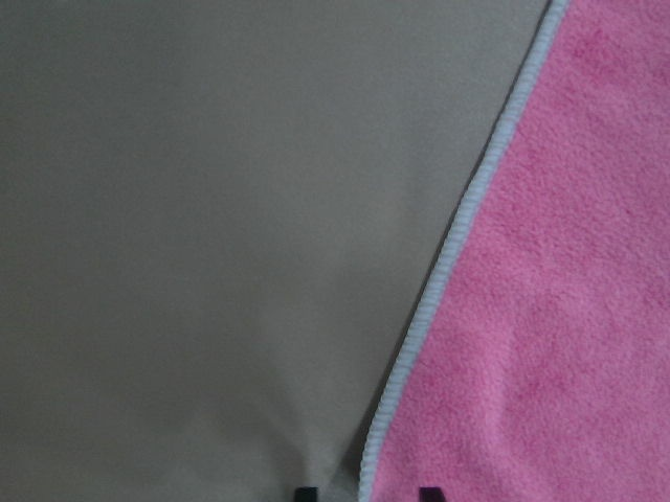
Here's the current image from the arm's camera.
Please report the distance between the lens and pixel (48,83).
146 mm.

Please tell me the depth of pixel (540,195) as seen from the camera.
177 mm.

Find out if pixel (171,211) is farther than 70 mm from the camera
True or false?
True.

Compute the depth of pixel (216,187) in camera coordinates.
156 mm.

